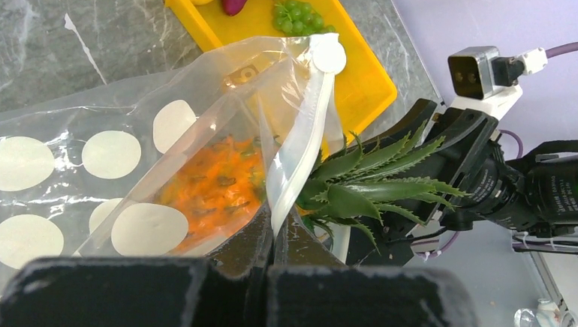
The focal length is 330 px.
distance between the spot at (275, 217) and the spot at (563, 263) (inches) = 41.2
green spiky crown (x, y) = (350, 202)
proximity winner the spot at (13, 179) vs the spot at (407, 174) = spot at (407, 174)
